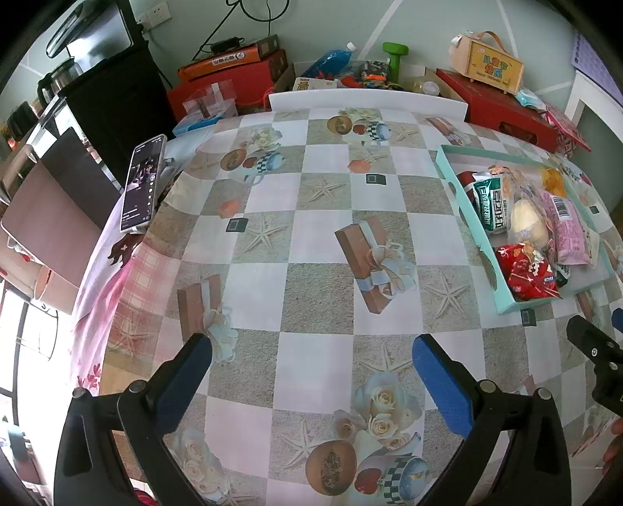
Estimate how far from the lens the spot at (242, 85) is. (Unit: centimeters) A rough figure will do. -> 44
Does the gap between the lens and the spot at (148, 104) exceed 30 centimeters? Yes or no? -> Yes.
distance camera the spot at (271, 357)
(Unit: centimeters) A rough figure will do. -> 19
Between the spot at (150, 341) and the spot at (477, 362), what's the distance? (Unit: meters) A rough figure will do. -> 0.31
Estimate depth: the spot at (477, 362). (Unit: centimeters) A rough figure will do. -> 16
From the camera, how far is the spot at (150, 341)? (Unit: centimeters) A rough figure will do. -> 19
